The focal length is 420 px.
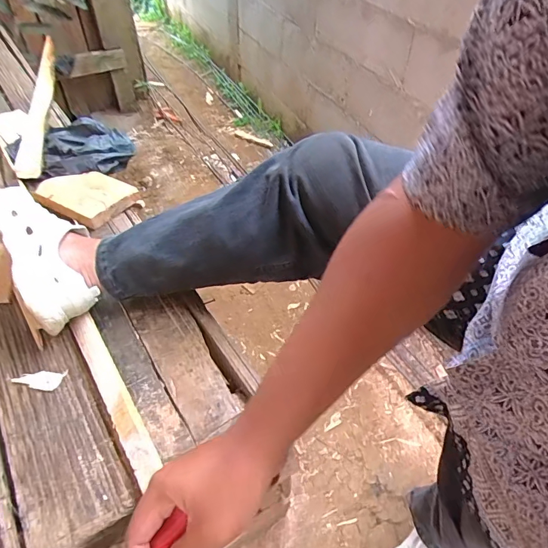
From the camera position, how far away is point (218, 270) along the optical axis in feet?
1.986

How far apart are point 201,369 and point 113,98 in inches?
89.01

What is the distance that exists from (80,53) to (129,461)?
2.205m

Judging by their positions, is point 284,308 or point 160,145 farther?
point 160,145

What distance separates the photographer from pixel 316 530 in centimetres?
105.2

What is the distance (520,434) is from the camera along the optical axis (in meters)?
0.314

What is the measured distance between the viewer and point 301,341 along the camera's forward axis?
0.315 metres

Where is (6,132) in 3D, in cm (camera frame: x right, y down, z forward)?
(-66.9, -35.4, 106.0)

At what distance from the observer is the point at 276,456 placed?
1.014 feet

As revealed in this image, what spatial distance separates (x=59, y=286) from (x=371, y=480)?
93.7cm

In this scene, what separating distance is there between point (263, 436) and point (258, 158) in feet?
6.746

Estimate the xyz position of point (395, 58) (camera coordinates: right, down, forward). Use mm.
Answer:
(401, -713, 1397)

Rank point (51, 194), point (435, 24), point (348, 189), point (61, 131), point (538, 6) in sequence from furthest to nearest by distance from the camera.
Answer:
1. point (435, 24)
2. point (61, 131)
3. point (51, 194)
4. point (348, 189)
5. point (538, 6)

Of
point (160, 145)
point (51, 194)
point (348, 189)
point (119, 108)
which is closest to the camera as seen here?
point (348, 189)

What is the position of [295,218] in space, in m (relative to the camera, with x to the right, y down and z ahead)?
(0.028, -0.073, 0.551)

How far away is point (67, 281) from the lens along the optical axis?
0.589m

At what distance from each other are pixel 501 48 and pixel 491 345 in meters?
0.268

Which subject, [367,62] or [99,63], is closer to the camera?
[367,62]

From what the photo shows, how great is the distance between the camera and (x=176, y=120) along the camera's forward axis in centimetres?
256.0

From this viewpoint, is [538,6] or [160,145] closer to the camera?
[538,6]

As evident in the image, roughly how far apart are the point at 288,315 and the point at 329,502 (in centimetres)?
57.9

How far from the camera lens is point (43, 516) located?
0.470 m

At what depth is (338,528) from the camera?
105.0 cm
